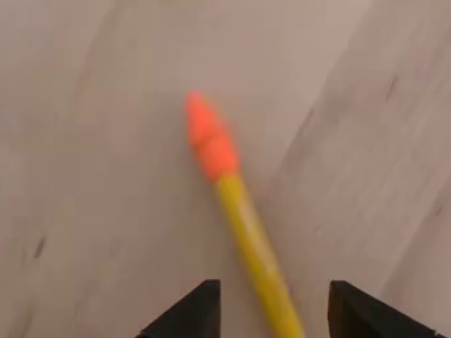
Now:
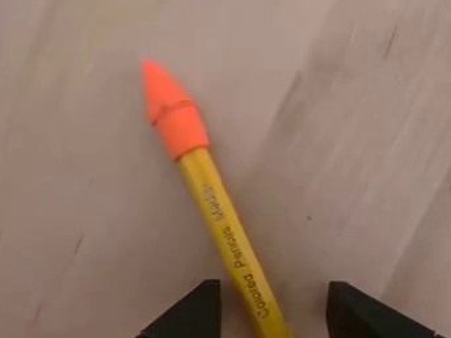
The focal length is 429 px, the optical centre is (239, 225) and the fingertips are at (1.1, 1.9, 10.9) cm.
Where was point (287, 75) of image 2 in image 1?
[302, 109]
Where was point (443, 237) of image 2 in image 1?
[431, 253]
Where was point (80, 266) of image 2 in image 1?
[116, 267]
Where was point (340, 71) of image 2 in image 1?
[349, 108]
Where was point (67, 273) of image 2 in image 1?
[104, 273]
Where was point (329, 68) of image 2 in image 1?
[339, 105]
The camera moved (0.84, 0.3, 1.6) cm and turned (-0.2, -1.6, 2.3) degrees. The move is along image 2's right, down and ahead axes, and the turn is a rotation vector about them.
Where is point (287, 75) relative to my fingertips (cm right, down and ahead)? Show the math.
In image 1: (302, 109)
Lens distortion: small
With the camera's turn undone = (302, 109) rotated by (0.2, 1.6, -2.3) degrees = (310, 104)
Shift in y = 104 - 75 = 29 px
Pixels from centre = 104 - 225 = -121 px
Depth = (focal length * move down - pixels from centre * move ahead) / shift = (429 * 0.3 - (-121) * 1.6) / 29 = (128.7 - (-193.6)) / 29 = 322.3 / 29 = 11.1 cm
Right of the camera = (x - centre x) * depth / focal length = (287 - 239) * 11.1 / 429 = 1.2 cm
Down from the camera = (y - centre y) * depth / focal length = (75 - 225) * 11.1 / 429 = -3.9 cm
Offset = (right, down, depth) - fingertips = (1.2, -3.9, 11.1) - (1.1, 1.9, 10.9) = (0.1, -5.8, 0.2) cm
Between the fingers? no
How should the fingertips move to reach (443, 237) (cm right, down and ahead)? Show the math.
In image 1: (431, 253)
Lens distortion: small
With the camera's turn undone = (431, 253) rotated by (0.2, 1.6, -2.3) degrees = (446, 244)
Shift in y = 244 - 237 = 7 px, too small to triangulate
Estimated depth ≈ 10.4 cm
Right of the camera = (x - centre x) * depth / focal length = (443 - 239) * 10.4 / 429 = 4.9 cm
Down from the camera = (y - centre y) * depth / focal length = (237 - 225) * 10.4 / 429 = 0.3 cm
Offset = (right, down, depth) - fingertips = (4.9, 0.3, 10.4) - (1.1, 1.9, 10.9) = (3.8, -1.6, -0.5) cm
Between the fingers? maybe
